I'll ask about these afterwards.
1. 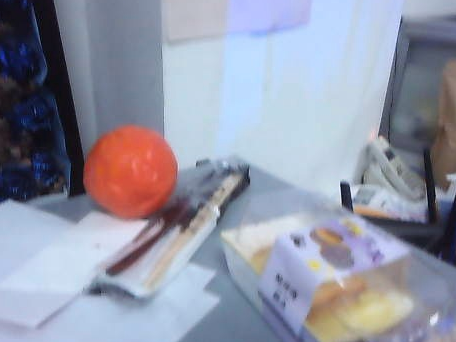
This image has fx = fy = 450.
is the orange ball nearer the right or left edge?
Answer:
left
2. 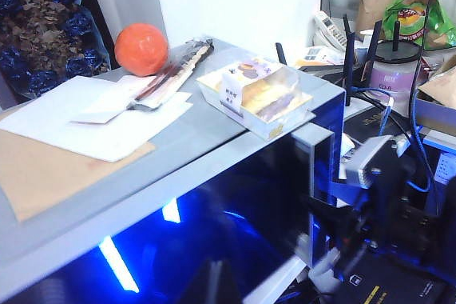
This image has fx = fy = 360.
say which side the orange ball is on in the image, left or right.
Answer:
left
